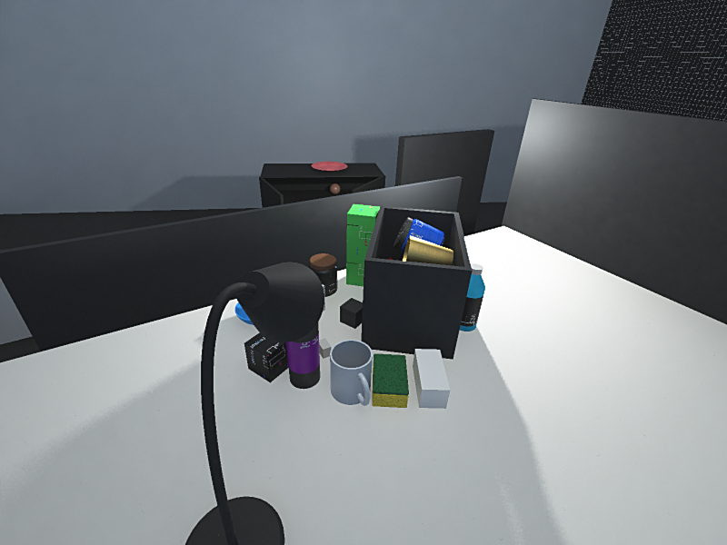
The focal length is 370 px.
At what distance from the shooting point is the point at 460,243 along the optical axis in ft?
2.533

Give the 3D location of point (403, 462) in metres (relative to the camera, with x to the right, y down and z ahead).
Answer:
(0.064, 0.301, 0.581)

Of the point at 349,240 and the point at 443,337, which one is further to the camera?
the point at 349,240

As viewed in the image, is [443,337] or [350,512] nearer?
[350,512]

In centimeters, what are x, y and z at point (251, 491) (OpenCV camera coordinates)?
(-16.3, 32.0, 53.4)

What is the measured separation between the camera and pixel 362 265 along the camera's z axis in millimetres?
989

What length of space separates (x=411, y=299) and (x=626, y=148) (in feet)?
2.655

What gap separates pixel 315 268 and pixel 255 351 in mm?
296

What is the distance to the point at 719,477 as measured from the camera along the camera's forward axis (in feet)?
1.899

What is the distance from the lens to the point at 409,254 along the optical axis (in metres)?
0.769

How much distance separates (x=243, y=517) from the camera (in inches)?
19.23

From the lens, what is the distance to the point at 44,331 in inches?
39.28

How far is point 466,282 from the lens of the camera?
0.689 m

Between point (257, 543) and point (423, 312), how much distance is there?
0.455 meters

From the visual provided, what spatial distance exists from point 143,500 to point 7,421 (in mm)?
313

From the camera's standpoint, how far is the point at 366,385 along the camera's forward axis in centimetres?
62.0

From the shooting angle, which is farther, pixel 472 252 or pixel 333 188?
pixel 333 188

